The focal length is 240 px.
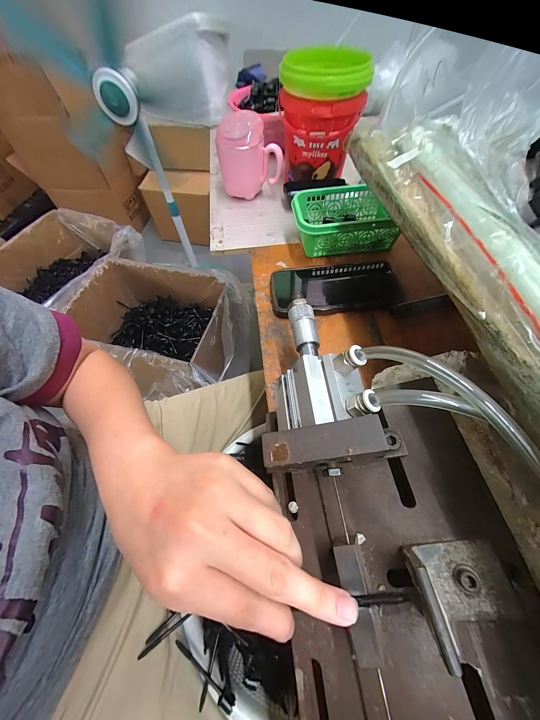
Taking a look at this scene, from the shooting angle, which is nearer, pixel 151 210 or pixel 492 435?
pixel 492 435

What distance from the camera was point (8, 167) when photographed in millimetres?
1541

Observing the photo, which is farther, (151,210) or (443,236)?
(151,210)

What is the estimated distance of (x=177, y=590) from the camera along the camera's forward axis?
0.10 metres

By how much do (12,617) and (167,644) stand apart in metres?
0.22

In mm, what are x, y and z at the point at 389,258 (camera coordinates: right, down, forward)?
(178, -152, 358)

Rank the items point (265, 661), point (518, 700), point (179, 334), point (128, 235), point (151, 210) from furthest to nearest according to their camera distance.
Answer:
point (151, 210), point (128, 235), point (179, 334), point (265, 661), point (518, 700)

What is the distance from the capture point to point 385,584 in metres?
0.15

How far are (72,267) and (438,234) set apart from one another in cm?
127.9

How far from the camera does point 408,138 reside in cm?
22.0

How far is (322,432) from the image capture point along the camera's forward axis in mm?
139

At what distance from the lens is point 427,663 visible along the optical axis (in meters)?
0.13

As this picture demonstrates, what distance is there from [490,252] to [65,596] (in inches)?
16.46

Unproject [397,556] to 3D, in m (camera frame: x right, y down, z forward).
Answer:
(0.084, 0.129, 0.157)

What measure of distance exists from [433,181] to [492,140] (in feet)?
0.15

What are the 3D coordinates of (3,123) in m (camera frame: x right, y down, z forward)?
(-1.301, -1.153, 1.165)

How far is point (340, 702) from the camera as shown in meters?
0.14

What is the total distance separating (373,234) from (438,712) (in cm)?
42.0

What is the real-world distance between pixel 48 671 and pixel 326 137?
704 mm

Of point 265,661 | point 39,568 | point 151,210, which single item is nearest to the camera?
point 39,568

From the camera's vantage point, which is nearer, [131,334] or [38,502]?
[38,502]

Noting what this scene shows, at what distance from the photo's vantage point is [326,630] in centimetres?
15.4

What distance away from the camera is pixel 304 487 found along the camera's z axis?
0.632 ft
